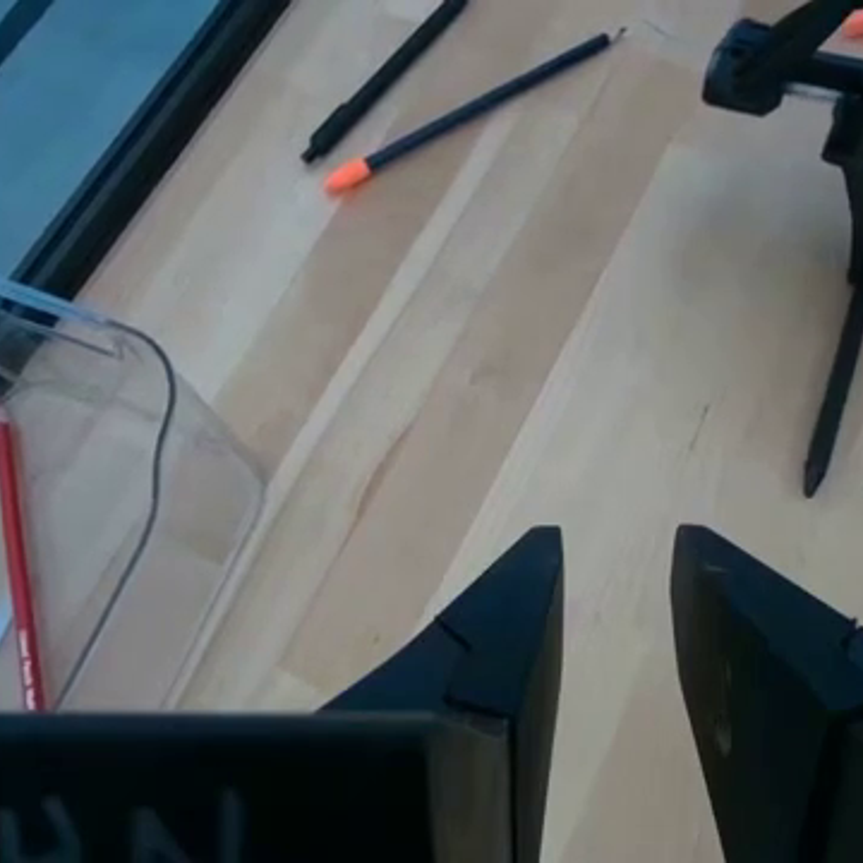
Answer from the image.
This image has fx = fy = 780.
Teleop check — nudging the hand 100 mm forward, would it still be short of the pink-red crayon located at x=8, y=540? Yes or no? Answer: yes
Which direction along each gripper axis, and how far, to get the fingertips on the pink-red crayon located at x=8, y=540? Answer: You'd move 257 mm to the left, 108 mm down and 217 mm forward.
